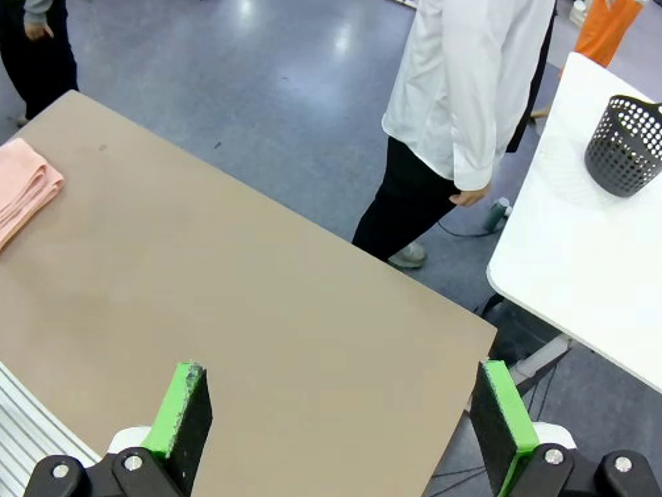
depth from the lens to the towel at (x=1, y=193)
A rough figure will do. It's about 35 inches away.
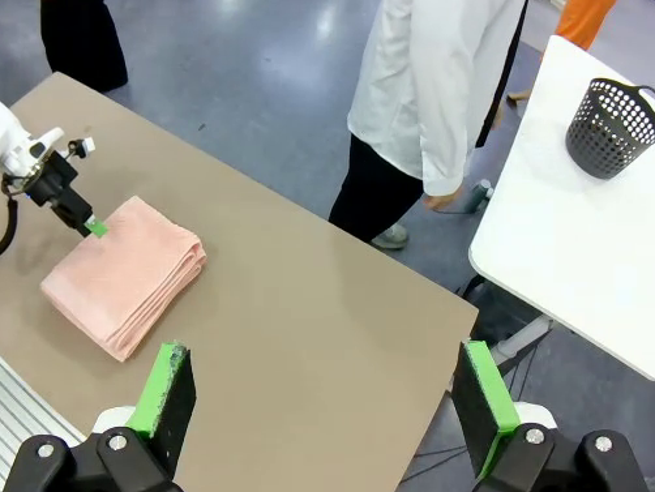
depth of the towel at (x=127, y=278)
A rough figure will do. It's about 30 inches away.
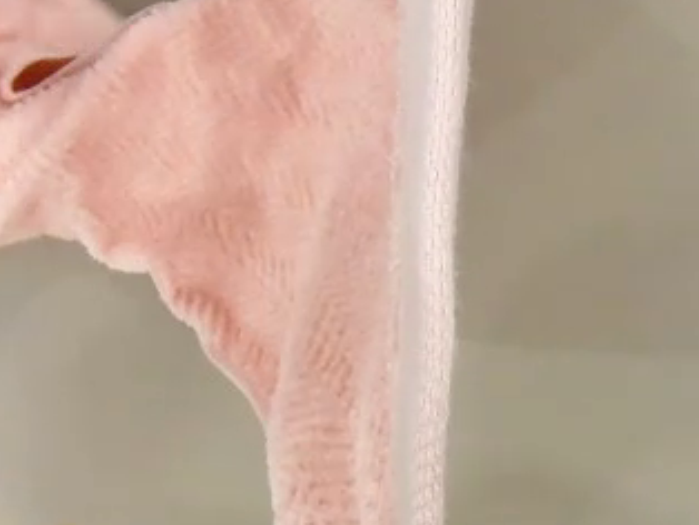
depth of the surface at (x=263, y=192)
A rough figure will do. It's about 20 inches away.
